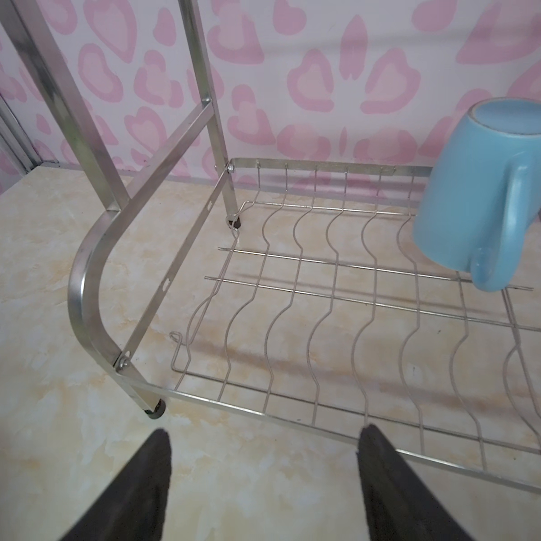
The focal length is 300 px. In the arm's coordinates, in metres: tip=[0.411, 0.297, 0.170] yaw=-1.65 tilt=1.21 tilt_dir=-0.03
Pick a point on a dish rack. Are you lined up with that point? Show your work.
Dish rack: pixel (304, 389)
Where the gripper would land if lowered vertically: (284, 512)
Gap right in the image ≈ 0.022 m
Gap up in the image ≈ 0.080 m
Image right, in the arm's axes = (cos(yaw), sin(yaw)) = (cos(-1.65), sin(-1.65)) = (-0.079, -0.997)
Image up, in the arm's axes = (-sin(yaw), cos(yaw)) = (0.997, -0.079)
Move = gap right × image right + gap up × image up = 0.022 × (-0.079, -0.997) + 0.080 × (0.997, -0.079) = (0.078, -0.028) m
Goal = tip + move = (0.411, 0.297) + (0.078, -0.028) = (0.489, 0.269) m
Length of the move = √(0.078² + (-0.028)²) = 0.083 m
Lined up (within 0.02 m)? 0.083 ≥ 0.02, so no
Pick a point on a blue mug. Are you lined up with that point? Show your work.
Blue mug: pixel (496, 167)
Where the gripper would land if lowered vertically: (284, 512)
Gap right in the image ≈ 0.159 m
Gap up in the image ≈ 0.157 m
Image right, in the arm's axes = (cos(yaw), sin(yaw)) = (cos(-1.65), sin(-1.65)) = (-0.079, -0.997)
Image up, in the arm's axes = (-sin(yaw), cos(yaw)) = (0.997, -0.079)
Move = gap right × image right + gap up × image up = 0.159 × (-0.079, -0.997) + 0.157 × (0.997, -0.079) = (0.144, -0.171) m
Goal = tip + move = (0.411, 0.297) + (0.144, -0.171) = (0.555, 0.126) m
Length of the move = √(0.144² + (-0.171)²) = 0.224 m
Lined up (within 0.02 m)? 0.224 ≥ 0.02, so no
